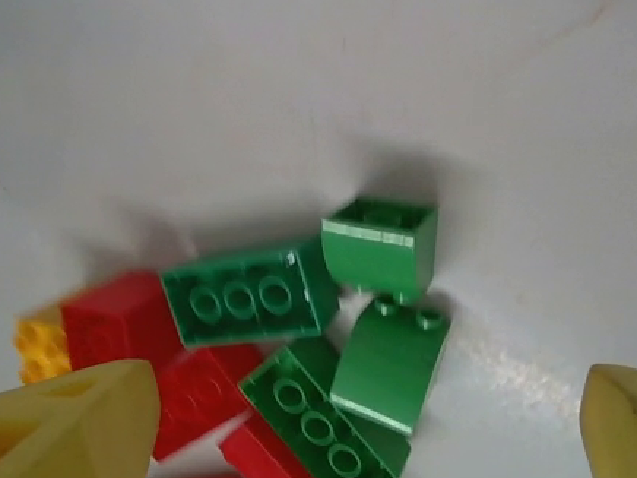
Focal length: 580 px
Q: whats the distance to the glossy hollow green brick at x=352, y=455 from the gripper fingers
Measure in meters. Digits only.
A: 0.146
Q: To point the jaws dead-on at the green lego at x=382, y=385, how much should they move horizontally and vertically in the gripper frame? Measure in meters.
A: 0.004 right, 0.078 down
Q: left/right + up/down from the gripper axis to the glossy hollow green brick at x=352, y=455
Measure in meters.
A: 0.007 left, 0.121 down
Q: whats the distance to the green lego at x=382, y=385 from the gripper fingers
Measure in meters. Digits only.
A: 0.109
